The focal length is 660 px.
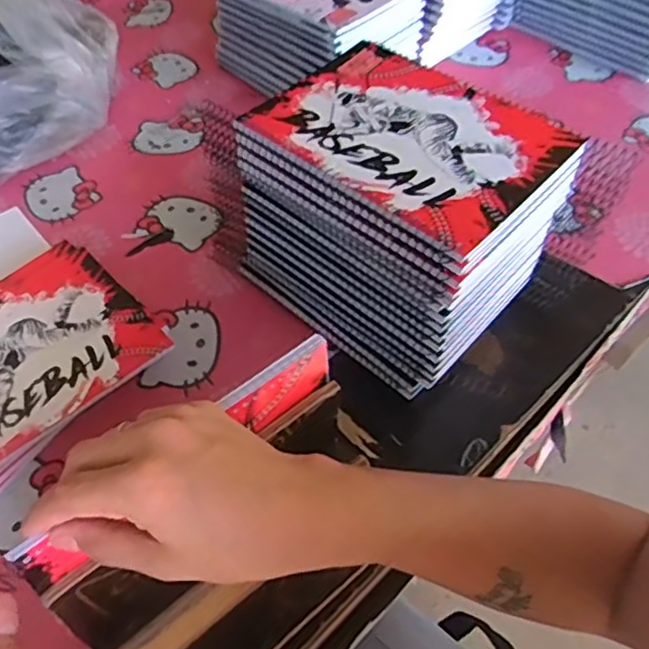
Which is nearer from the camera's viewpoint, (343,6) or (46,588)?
(46,588)

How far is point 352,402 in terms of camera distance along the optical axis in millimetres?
547

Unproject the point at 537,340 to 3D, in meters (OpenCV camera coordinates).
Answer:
(0.187, 0.012, 0.605)

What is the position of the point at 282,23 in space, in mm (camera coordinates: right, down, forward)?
(-48, -348, 731)

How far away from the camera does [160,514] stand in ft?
0.943

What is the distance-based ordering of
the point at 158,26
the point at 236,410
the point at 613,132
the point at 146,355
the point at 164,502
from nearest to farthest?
the point at 164,502 < the point at 236,410 < the point at 146,355 < the point at 613,132 < the point at 158,26

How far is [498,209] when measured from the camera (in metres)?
0.426

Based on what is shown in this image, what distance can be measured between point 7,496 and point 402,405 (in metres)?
0.314

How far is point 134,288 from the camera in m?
0.613

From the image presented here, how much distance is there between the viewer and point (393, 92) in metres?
0.499

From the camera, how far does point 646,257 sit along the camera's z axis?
26.87 inches

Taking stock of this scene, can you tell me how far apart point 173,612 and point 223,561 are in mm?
106

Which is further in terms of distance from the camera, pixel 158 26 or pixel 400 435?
pixel 158 26

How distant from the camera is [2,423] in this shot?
0.481 metres

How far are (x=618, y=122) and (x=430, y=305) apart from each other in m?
0.504

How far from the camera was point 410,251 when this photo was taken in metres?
0.430

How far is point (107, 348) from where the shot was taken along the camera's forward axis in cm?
52.3

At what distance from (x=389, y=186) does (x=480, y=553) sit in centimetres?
22.4

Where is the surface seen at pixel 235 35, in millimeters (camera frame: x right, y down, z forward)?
(-111, -363, 792)

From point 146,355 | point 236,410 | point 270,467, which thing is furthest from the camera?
point 146,355

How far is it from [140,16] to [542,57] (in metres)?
0.575

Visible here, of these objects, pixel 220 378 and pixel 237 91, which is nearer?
pixel 220 378

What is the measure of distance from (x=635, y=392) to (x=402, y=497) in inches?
58.42
